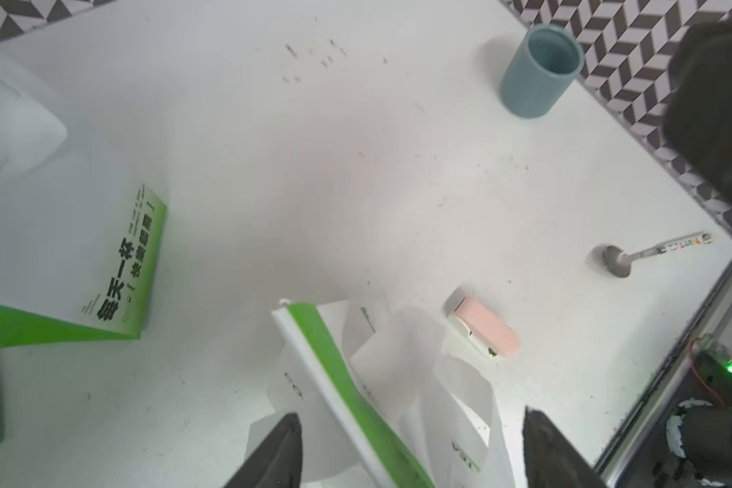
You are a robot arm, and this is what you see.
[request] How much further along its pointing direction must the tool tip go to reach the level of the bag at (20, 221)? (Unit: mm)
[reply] Approximately 112 millimeters
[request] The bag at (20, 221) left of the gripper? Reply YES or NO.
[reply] YES
